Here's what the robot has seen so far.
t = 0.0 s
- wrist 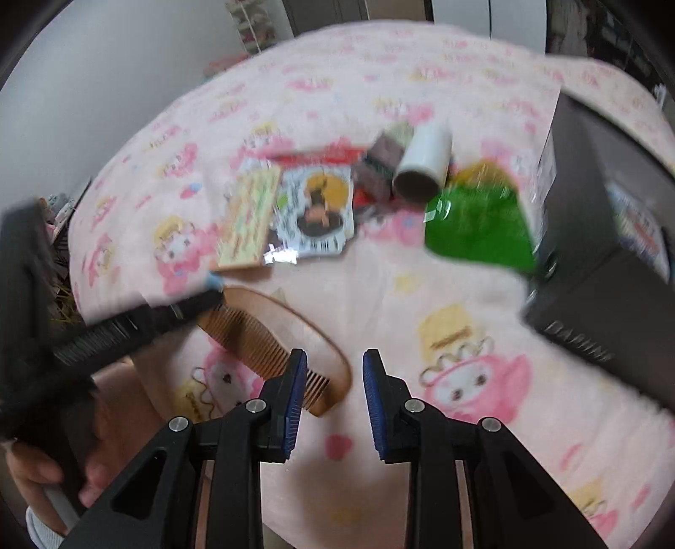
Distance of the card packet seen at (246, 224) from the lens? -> Maybe 0.208 m.
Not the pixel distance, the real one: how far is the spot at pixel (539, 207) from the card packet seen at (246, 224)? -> Just about 0.272 m.
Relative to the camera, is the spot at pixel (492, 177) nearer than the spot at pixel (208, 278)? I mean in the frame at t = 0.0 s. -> Yes.
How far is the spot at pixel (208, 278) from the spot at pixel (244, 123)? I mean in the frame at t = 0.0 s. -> It's about 0.292 m.
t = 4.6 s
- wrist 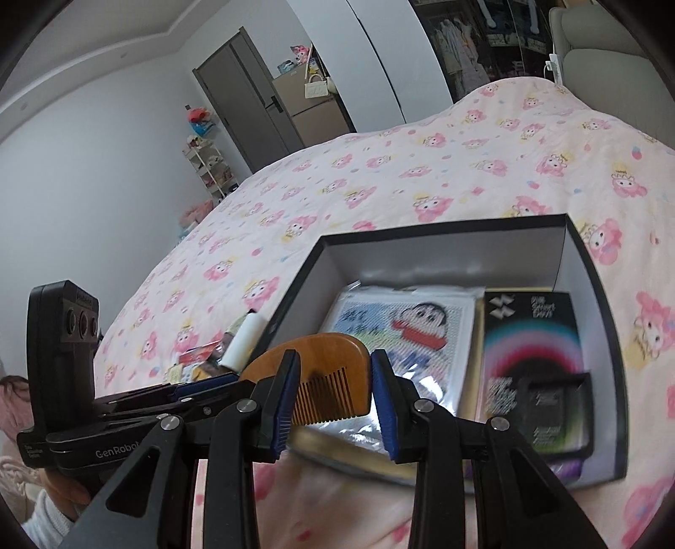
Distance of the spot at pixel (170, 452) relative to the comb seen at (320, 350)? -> It's about 0.090 m.
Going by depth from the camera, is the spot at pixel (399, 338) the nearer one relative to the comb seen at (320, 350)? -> No.
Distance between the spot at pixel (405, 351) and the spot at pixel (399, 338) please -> Roughly 0.016 m.
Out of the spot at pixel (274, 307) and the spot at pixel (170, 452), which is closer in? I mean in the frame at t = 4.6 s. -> It's the spot at pixel (170, 452).
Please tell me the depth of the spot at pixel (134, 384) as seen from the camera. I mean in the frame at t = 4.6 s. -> Roughly 0.429 m.
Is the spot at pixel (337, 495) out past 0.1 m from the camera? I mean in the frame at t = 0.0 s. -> Yes.
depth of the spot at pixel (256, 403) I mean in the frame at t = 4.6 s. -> It's roughly 0.077 m from the lens.
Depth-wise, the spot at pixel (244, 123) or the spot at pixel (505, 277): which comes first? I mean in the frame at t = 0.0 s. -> Going with the spot at pixel (505, 277).
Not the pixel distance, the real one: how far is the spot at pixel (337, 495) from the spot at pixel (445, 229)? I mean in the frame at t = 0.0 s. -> Estimated: 0.191 m.
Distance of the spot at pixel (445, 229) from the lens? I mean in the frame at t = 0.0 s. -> Roughly 0.174 m from the viewpoint.
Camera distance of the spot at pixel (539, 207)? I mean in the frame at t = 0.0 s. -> Somewhere near 0.183 m.
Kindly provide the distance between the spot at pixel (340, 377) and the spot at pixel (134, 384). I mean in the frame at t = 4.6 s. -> About 0.575 m apart.
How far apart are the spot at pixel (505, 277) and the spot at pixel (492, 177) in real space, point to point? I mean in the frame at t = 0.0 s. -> 0.080 m
